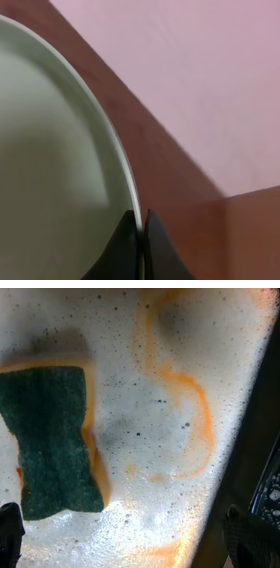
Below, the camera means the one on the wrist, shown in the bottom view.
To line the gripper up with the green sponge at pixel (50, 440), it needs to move 3.8 centimetres to the left.
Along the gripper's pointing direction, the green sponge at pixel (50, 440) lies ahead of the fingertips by 4.9 centimetres.
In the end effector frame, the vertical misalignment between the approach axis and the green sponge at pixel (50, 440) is 0.6 centimetres up.
